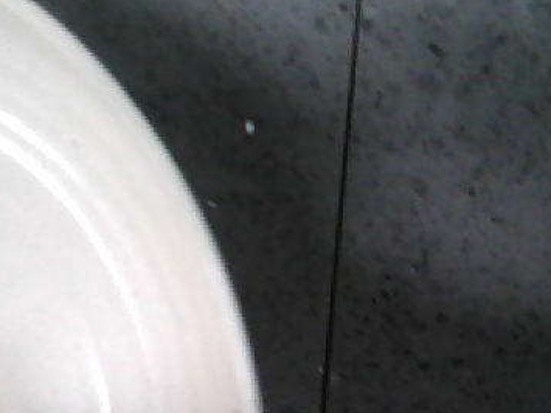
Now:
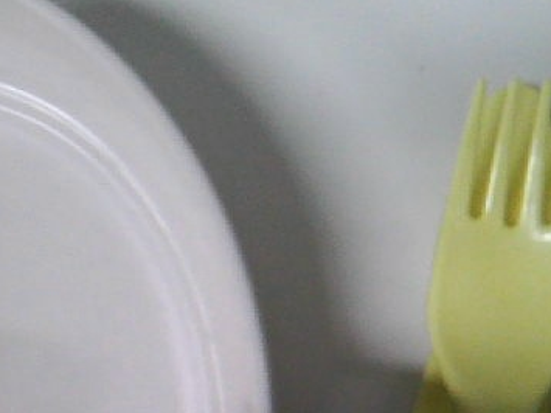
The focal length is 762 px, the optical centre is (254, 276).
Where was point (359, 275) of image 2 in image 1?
out of view
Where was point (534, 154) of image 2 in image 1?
out of view
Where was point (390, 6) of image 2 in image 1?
out of view
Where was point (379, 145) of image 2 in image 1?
out of view
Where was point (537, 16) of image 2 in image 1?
out of view
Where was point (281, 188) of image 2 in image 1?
out of view
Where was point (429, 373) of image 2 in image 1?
out of view
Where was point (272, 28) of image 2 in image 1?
out of view
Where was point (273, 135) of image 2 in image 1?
out of view
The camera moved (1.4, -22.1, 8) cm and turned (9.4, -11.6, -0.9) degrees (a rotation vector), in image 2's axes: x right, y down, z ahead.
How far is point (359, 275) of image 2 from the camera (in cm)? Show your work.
Same point in image 1: out of view, so can't triangulate
Depth by eye ≈ 15.1 cm
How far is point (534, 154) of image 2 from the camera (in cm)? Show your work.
Same point in image 1: out of view, so can't triangulate
Depth by eye ≈ 13.5 cm
